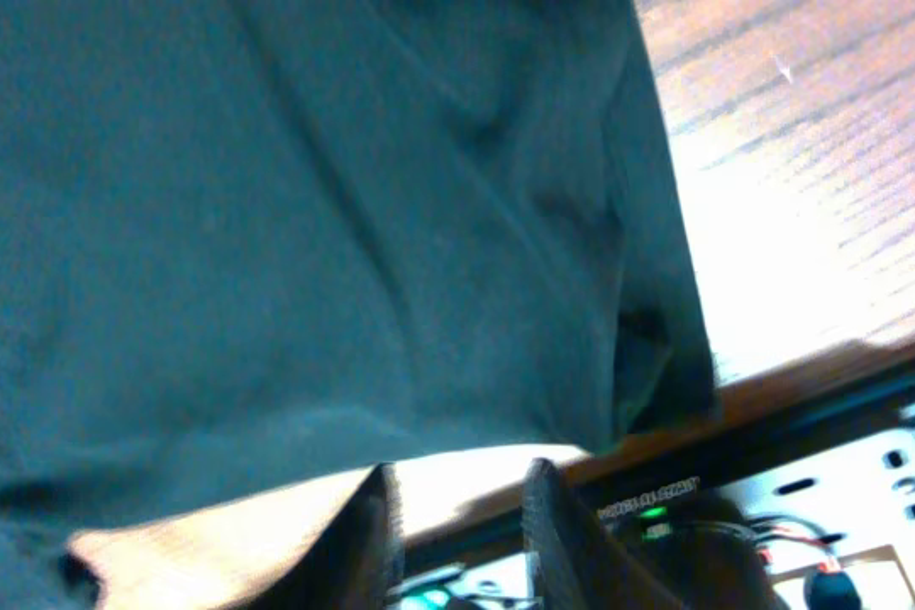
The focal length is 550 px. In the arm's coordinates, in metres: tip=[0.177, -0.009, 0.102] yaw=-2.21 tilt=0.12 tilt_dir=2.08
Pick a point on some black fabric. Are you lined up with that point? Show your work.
Black fabric: pixel (304, 226)
Where the gripper would land: (478, 231)
Error right in the image ~ -0.063 m
Error up in the image ~ 0.001 m
Image right, in the arm's axes = (cos(yaw), sin(yaw)) = (cos(-2.21), sin(-2.21)) = (-0.597, -0.803)
Image up, in the arm's axes = (-sin(yaw), cos(yaw)) = (0.803, -0.597)
Move = error right * image right + error up * image up = -0.063 * (-0.597, -0.803) + 0.001 * (0.803, -0.597) = (0.038, 0.050) m
New position = tip + move = (0.177, -0.009) + (0.038, 0.050) = (0.215, 0.041) m
Distance to move = sqrt(0.038**2 + 0.050**2) = 0.063 m
Lined up (within 0.02 m)? 0.063 >= 0.02, so no
